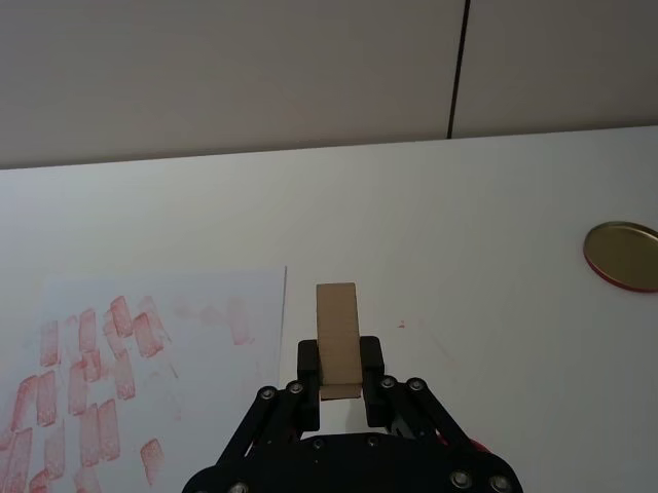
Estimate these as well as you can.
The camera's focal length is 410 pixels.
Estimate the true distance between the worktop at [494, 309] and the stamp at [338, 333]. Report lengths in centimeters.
About 16.7cm.

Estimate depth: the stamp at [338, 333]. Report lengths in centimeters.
Maybe 17.1cm.

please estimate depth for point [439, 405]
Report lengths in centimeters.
Maybe 14.1cm.

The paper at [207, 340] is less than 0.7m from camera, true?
yep

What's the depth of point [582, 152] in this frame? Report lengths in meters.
About 0.368m.

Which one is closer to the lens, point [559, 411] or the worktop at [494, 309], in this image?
The closer one is point [559, 411].

